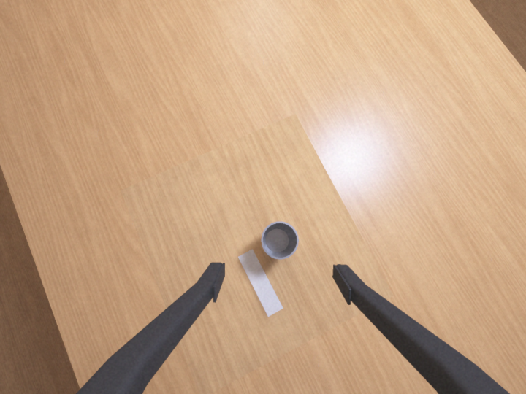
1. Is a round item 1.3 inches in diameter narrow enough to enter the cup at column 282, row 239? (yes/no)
Yes
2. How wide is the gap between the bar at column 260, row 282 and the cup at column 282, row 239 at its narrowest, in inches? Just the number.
0.9
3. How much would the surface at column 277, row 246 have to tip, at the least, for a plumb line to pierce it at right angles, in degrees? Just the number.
0
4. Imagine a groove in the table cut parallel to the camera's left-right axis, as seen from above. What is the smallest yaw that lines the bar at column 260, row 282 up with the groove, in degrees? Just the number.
62
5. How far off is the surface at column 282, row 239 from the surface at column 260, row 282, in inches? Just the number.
3.5
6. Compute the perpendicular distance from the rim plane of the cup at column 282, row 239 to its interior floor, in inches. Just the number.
2.5
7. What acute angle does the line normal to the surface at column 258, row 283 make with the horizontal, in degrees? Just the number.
90
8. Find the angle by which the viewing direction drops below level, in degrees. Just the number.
80
